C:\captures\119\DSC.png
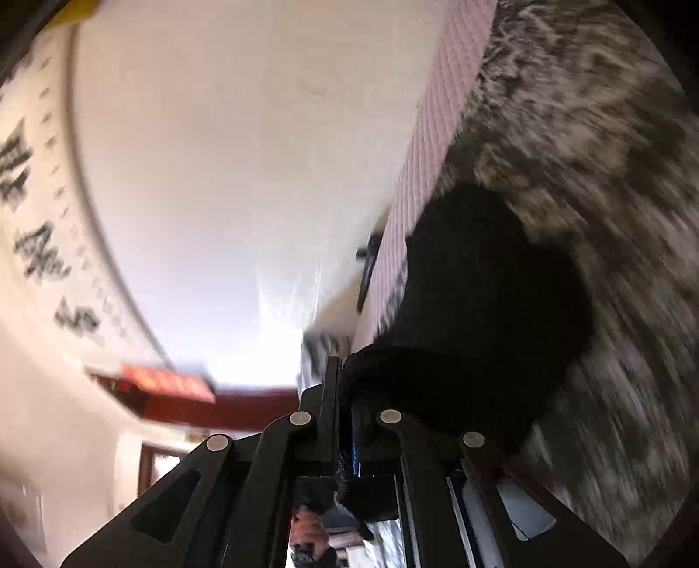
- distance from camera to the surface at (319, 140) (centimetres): 54.3
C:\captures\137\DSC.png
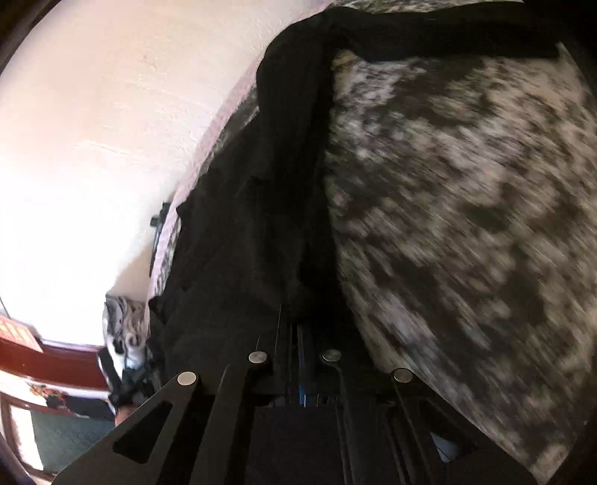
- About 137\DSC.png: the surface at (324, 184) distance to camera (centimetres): 14.5
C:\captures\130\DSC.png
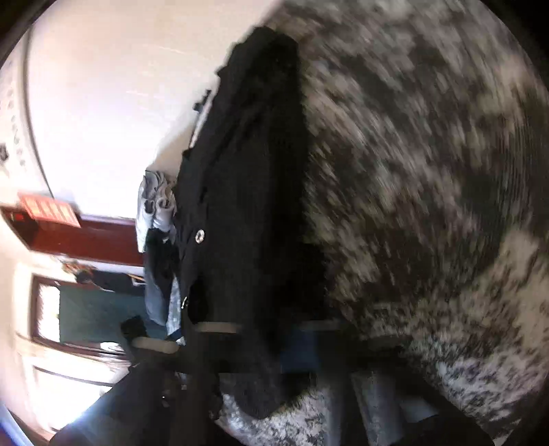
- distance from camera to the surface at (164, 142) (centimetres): 75.2
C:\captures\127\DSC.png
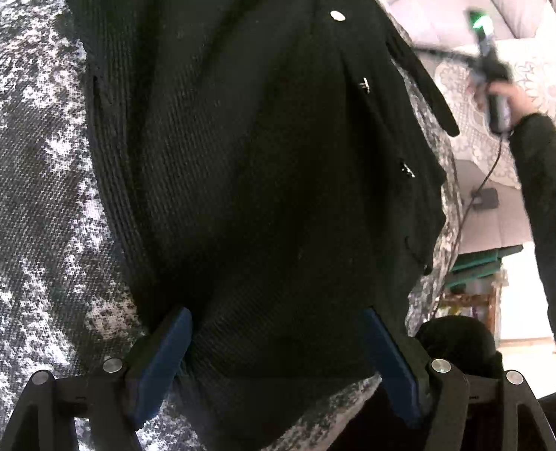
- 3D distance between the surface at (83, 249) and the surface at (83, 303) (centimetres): 2.6
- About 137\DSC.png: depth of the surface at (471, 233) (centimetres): 7.1
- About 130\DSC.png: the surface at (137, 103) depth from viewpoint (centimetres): 55.5
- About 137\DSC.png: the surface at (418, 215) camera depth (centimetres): 9.3
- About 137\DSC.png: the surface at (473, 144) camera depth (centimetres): 7.0
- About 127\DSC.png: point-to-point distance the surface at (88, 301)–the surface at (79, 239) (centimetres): 2.9
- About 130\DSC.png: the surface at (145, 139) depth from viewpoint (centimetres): 70.4
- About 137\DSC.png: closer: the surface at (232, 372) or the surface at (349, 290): surface at (232, 372)
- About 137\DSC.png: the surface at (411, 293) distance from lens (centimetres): 9.0
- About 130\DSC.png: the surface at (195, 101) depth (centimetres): 63.9
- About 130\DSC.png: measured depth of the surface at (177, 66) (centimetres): 48.9
